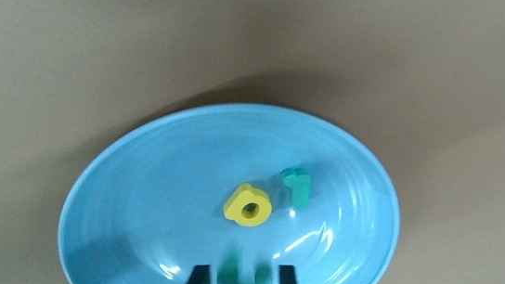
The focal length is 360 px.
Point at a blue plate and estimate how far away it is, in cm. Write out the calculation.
Position in the image: (143, 219)
Opposite edges: (58, 228), (397, 228)
Apparent size = 397 - 58 = 339 px
Physical size ≈ 18.9 cm
Distance from the camera = focal length * physical size / apparent size = 360 * 18.9 / 339 = 20.1 cm
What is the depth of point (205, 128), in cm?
18.8
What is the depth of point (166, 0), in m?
0.162
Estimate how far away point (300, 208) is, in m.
0.219
